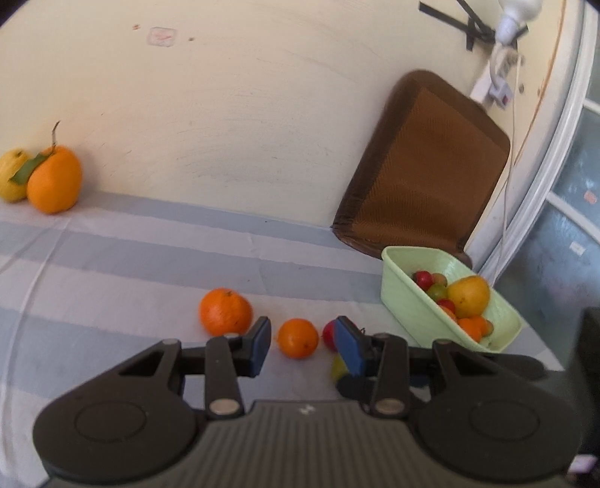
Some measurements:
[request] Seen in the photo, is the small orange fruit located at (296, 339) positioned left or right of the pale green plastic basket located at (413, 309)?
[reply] left
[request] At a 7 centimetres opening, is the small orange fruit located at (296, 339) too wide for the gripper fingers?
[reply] nope
